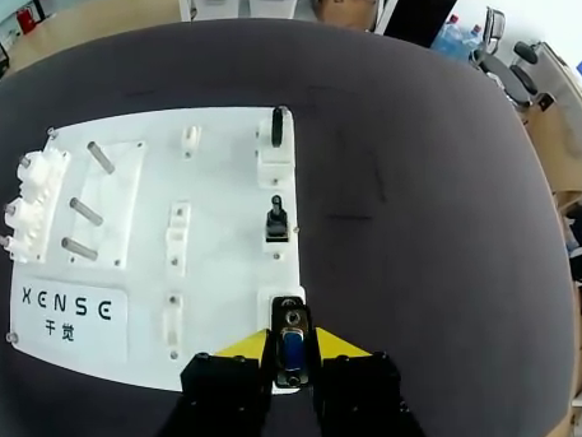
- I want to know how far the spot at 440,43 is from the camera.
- Roughly 1.246 metres
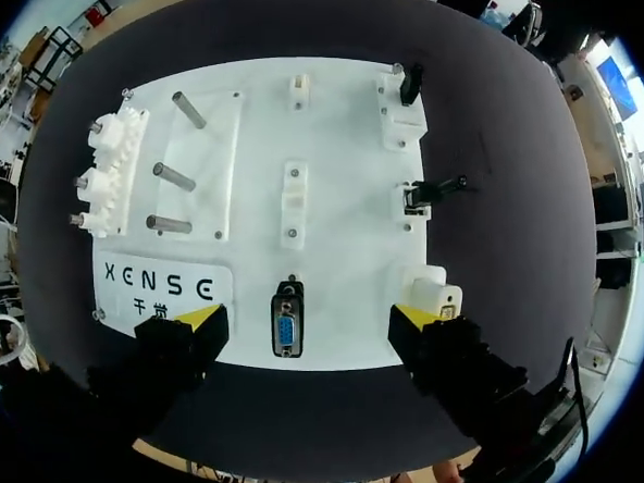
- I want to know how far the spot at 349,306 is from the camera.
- Roughly 0.152 metres
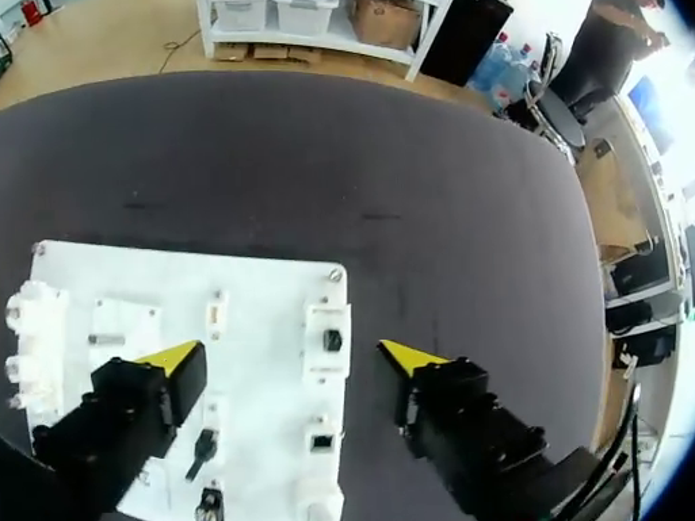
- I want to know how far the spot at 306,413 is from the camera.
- Roughly 0.187 metres
